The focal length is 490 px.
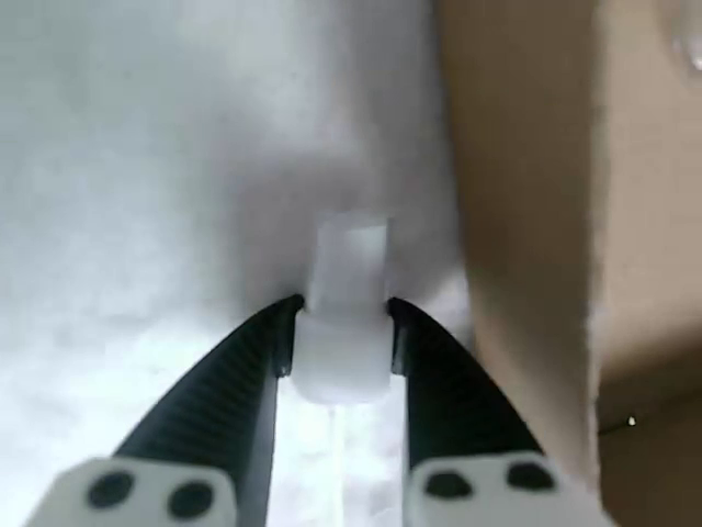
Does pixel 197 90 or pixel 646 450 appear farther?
pixel 646 450

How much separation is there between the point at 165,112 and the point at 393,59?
57 millimetres

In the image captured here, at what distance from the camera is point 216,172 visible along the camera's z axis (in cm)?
12.6

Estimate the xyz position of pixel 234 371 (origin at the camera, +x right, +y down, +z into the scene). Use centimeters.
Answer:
(-2.7, 2.3, 10.7)

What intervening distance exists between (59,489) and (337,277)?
79 mm

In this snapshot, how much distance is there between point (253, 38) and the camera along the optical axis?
117 mm

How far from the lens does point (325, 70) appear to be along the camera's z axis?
0.404 ft

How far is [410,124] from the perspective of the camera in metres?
0.133

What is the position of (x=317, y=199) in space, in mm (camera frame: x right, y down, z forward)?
(-12, -18, 135)

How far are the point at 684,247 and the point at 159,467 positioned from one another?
0.168 meters

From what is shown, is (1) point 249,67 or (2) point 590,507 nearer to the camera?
(2) point 590,507

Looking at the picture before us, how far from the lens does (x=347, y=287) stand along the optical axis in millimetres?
134

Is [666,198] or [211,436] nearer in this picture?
[211,436]

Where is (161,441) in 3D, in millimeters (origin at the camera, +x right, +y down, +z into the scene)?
(-35, 31, 87)

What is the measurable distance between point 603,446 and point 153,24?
0.600 ft

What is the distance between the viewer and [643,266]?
0.163 metres

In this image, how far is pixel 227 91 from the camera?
119mm

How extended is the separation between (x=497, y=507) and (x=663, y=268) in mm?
128

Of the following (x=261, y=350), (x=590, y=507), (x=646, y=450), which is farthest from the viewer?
(x=646, y=450)

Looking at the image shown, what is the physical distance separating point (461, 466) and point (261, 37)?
0.101 metres

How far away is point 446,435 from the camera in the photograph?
90 mm

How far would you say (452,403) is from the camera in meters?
0.099

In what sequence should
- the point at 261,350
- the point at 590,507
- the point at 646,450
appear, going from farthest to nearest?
1. the point at 646,450
2. the point at 261,350
3. the point at 590,507
